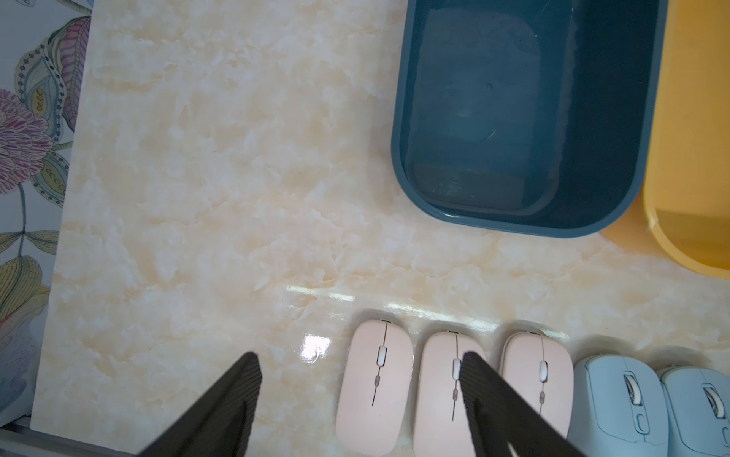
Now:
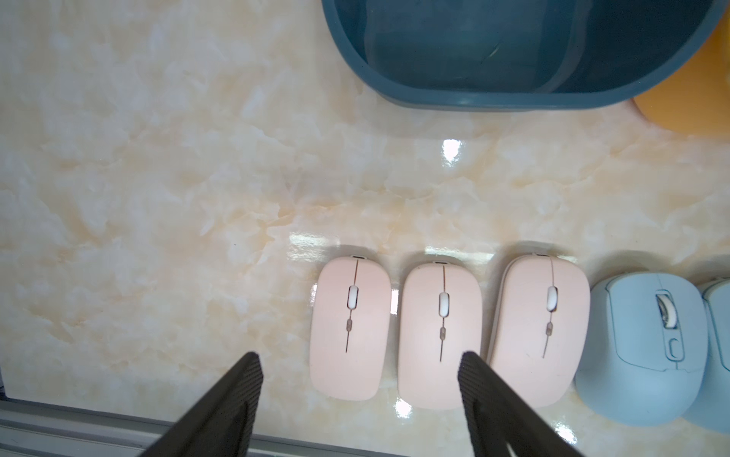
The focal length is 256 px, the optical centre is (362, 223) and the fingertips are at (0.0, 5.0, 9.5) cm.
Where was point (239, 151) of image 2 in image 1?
[299, 226]
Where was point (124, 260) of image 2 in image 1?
[182, 304]
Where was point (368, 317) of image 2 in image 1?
[393, 375]
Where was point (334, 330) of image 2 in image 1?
[364, 384]
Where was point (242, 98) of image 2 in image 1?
[307, 188]
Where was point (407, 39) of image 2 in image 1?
[433, 163]
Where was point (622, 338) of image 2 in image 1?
[600, 410]
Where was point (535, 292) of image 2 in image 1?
[530, 364]
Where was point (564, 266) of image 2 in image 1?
[551, 344]
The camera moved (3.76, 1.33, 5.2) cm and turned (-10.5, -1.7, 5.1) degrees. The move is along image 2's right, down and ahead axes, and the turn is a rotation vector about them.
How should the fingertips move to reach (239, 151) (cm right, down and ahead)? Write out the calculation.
Match in image 1: (299, 226)
Lens distortion: small
With the camera's turn undone = (299, 226) rotated by (10.5, 1.7, -5.1) degrees = (305, 184)
Parallax in x = 305 − 239 = 66 px
Pixels from centre = 305 − 362 = -57 px
Depth = (focal length × move right − pixels from centre × move ahead) / parallax = (256 × 3.76 − (-57) × 5.2) / 66 = (962.56 − (-296.4)) / 66 = 1258.96 / 66 = 19.1 cm
Right of the camera ≈ -9.2 cm
Down from the camera ≈ -5.0 cm
From the fingertips = (right, down, depth) − fingertips = (-9.2, -5.0, 19.1) − (0.0, 5.0, 9.5) = (-9.2, -10.0, 9.6) cm
Between the fingers? no
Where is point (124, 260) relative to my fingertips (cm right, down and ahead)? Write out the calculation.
Match in image 1: (182, 304)
Lens distortion: small
With the camera's turn undone = (182, 304) rotated by (10.5, 1.7, -5.1) degrees = (206, 268)
Parallax in x = 206 − 124 = 82 px
Pixels from centre = 206 − 362 = -156 px
Depth = (focal length × move right − pixels from centre × move ahead) / parallax = (256 × 3.76 − (-156) × 5.2) / 82 = (962.56 − (-811.2)) / 82 = 1773.76 / 82 = 21.6 cm
Right of the camera ≈ -20.1 cm
Down from the camera ≈ 2.9 cm
From the fingertips = (right, down, depth) − fingertips = (-20.1, 2.9, 21.6) − (0.0, 5.0, 9.5) = (-20.1, -2.1, 12.1) cm
Between the fingers? no
